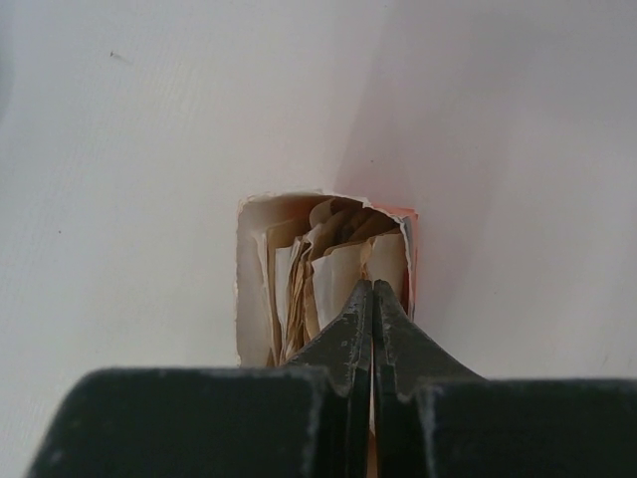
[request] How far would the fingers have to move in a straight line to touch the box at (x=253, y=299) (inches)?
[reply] 1.6 in
